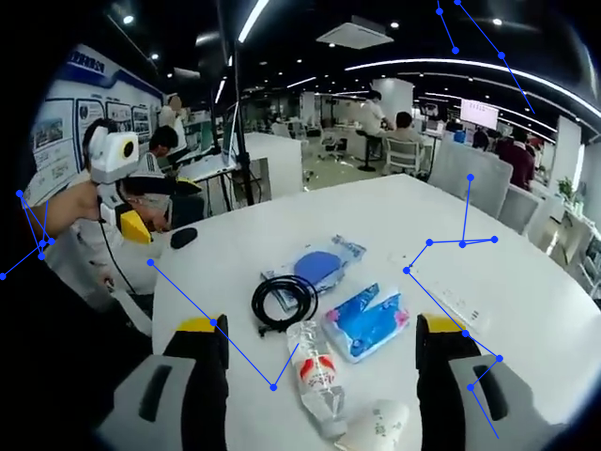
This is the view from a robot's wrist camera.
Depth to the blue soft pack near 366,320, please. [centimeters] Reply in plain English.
The blue soft pack near 366,320 appears at a camera distance of 28.8 cm.
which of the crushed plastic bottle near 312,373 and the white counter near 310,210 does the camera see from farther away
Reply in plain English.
Between the crushed plastic bottle near 312,373 and the white counter near 310,210, the greater distance from the camera belongs to the white counter.
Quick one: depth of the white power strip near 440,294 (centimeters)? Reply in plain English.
In camera coordinates, the white power strip near 440,294 has a depth of 35.7 cm.
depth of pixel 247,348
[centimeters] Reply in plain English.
The picture puts pixel 247,348 at a depth of 27.9 cm.
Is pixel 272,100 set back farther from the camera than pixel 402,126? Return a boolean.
true
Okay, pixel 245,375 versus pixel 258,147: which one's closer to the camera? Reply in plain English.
Of pixel 245,375 and pixel 258,147, the lower depth value goes to pixel 245,375.
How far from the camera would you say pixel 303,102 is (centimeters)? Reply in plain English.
From the lens, pixel 303,102 is about 489.1 cm away.
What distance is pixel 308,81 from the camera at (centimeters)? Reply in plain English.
The camera sees pixel 308,81 at a depth of 484.9 cm.
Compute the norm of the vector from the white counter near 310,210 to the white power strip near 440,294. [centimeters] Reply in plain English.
The distance of the white counter near 310,210 from the white power strip near 440,294 is about 47.2 cm.
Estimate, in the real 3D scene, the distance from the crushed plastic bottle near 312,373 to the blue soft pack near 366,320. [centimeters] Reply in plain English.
A straight line from the crushed plastic bottle near 312,373 to the blue soft pack near 366,320 would be 12.5 cm long.
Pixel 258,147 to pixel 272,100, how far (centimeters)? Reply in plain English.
The 3D distance between pixel 258,147 and pixel 272,100 comes to 410.7 cm.
